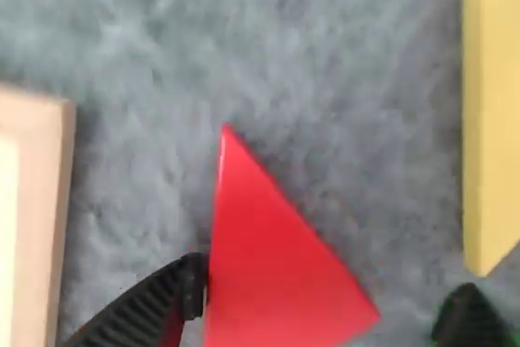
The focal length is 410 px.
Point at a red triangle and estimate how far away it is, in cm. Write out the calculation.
Pixel: (285, 302)
Opposite edges: (210, 273), (357, 286)
Size in pixels = sqrt((357 - 210)^2 + (286 - 273)^2) = 148 px
Physical size ≈ 4.2 cm
Distance from the camera = focal length * physical size / size in pixels = 410 * 4.2 / 148 = 11.6 cm
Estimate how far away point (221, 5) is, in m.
0.104
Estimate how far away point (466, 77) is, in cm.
10.5
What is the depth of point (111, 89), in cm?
11.0
